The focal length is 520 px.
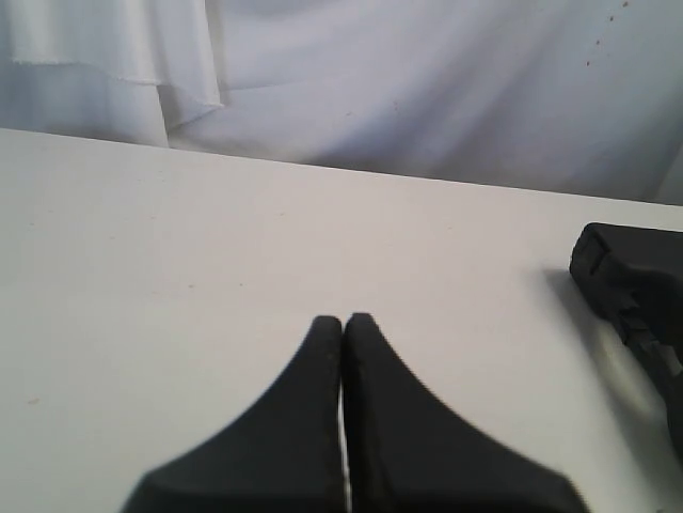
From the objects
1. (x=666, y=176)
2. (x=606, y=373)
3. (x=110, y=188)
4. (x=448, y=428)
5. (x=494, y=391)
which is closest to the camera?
(x=448, y=428)

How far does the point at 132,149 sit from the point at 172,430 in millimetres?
479

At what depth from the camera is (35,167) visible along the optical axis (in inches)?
25.17

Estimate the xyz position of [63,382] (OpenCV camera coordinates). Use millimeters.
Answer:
(-186, 100, 358)

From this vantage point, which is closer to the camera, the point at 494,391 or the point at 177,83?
the point at 494,391

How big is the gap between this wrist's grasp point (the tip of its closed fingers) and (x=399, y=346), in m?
0.301

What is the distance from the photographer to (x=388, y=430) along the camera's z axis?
7.0 cm

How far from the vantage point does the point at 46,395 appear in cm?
34.7

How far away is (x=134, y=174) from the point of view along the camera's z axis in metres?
0.642

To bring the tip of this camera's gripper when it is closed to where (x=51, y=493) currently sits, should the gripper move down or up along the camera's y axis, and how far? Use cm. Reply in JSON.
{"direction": "down", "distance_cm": 11.0}

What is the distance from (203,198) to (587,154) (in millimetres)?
624

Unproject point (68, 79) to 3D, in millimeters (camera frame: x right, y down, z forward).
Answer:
(-404, -228, 792)

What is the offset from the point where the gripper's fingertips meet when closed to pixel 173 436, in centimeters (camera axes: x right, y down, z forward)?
(-10.4, 9.3, 20.7)

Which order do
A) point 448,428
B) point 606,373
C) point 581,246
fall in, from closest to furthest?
1. point 448,428
2. point 606,373
3. point 581,246

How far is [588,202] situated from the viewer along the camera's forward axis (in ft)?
2.201

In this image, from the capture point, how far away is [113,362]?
1.231 ft

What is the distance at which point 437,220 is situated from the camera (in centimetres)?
60.0

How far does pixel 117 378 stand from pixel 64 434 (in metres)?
0.049

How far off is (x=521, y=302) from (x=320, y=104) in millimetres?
495

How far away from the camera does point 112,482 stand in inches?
11.73

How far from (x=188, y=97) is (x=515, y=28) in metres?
0.513

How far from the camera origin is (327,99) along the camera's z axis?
838 millimetres

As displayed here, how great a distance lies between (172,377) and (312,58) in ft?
1.925

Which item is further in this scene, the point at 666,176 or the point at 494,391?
the point at 666,176

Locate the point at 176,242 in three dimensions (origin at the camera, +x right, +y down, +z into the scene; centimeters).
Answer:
(-16.1, 0.9, 51.8)

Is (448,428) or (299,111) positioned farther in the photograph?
(299,111)

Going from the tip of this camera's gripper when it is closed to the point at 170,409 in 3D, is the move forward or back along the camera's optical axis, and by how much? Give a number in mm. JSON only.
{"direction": "forward", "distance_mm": 224}
